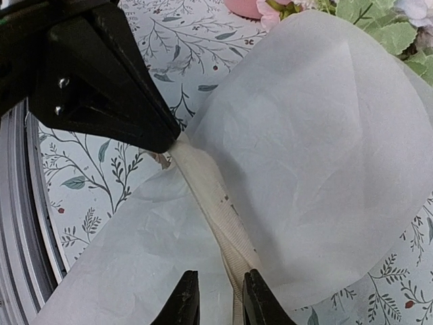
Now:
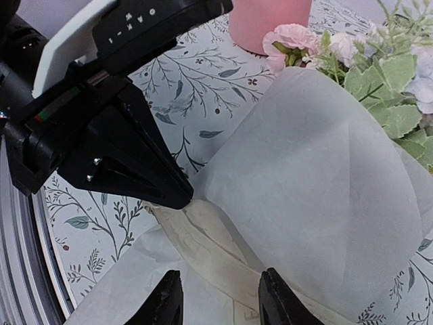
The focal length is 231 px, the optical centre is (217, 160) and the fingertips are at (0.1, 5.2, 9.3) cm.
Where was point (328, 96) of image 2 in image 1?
[323, 24]
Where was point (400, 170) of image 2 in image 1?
[406, 84]
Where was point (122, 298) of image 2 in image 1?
[113, 247]
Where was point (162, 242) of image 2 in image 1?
[162, 185]
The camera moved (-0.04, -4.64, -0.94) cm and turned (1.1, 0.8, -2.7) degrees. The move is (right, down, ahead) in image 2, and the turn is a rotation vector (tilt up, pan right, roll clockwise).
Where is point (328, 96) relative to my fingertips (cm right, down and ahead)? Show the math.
Match in image 1: (323, 24)
Lens distortion: too large to triangulate
Estimated depth ≈ 14.8 cm
Right of the camera ≈ 7.9 cm
Down from the camera ≈ -4.6 cm
From the fingertips = (right, down, depth) − fingertips = (7.9, -4.6, 14.8) − (0.1, 5.2, 9.3) = (7.8, -9.8, 5.5) cm
Would the fingertips close on that exact spot? no
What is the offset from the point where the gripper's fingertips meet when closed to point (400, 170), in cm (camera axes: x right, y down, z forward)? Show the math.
Match in image 1: (406, 84)
Lens distortion: too large to triangulate
Estimated depth ≈ 11.6 cm
Right of the camera ≈ 11.8 cm
Down from the camera ≈ 0.6 cm
From the fingertips = (right, down, depth) − fingertips = (11.8, 0.6, 11.6) − (0.1, 5.2, 9.3) = (11.7, -4.6, 2.3) cm
Would the fingertips close on that exact spot? no
